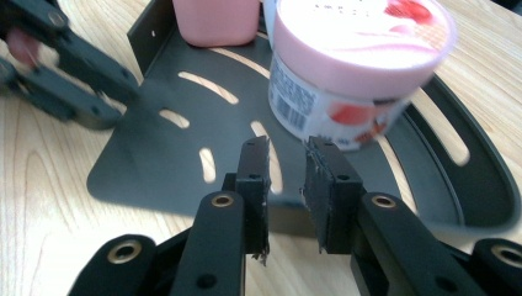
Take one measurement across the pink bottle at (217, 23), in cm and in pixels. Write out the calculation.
Real span ≈ 6.2 cm
Edge pixels: (177, 23), (257, 23)
Span in pixels = 257 - 177 = 80 px
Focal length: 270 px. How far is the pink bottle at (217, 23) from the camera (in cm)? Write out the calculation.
Distance from the camera = focal length · real span / span in pixels = 270 · 6.2 / 80 = 20.9 cm
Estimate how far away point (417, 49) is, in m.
0.127
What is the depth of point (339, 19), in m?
0.137
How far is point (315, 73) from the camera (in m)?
0.132
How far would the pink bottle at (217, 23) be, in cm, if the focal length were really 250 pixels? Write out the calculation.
Distance from the camera = focal length · real span / span in pixels = 250 · 6.2 / 80 = 19.4 cm
